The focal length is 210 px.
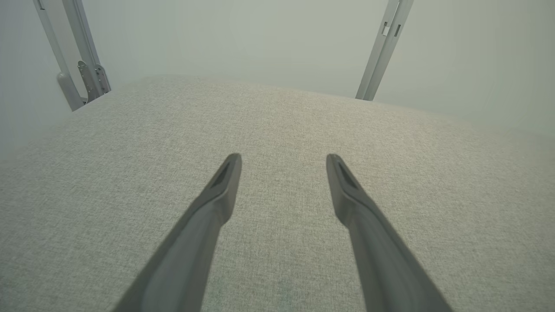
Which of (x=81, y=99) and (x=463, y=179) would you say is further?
(x=81, y=99)

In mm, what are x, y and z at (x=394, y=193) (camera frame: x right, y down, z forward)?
(128, 52, 232)

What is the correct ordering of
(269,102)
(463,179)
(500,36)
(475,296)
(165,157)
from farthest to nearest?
1. (500,36)
2. (269,102)
3. (463,179)
4. (165,157)
5. (475,296)

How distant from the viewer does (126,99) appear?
0.345 m

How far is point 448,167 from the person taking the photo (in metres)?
0.280

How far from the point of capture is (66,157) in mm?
226

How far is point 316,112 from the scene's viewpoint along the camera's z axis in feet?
1.187

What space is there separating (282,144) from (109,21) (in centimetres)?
84.3

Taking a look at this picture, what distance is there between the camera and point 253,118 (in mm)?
322

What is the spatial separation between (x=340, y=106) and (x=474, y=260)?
0.292 metres

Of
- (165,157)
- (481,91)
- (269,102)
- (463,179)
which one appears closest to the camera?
(165,157)

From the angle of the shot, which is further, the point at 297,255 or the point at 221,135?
the point at 221,135

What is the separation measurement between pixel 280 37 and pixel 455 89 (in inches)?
25.82

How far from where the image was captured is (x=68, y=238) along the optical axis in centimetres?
16.1

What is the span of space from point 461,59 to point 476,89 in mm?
141

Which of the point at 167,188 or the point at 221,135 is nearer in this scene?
the point at 167,188

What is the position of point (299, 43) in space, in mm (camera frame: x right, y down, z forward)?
(69, -345, 695)

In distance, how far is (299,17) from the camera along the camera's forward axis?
0.652 meters

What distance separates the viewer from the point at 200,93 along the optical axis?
38.0 centimetres

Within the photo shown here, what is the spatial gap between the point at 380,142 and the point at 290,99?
17.6 centimetres

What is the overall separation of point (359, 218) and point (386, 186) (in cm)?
19.3

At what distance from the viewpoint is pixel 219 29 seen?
68.8cm

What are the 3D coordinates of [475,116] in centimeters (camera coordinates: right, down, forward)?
(75.7, -11.9, 79.0)
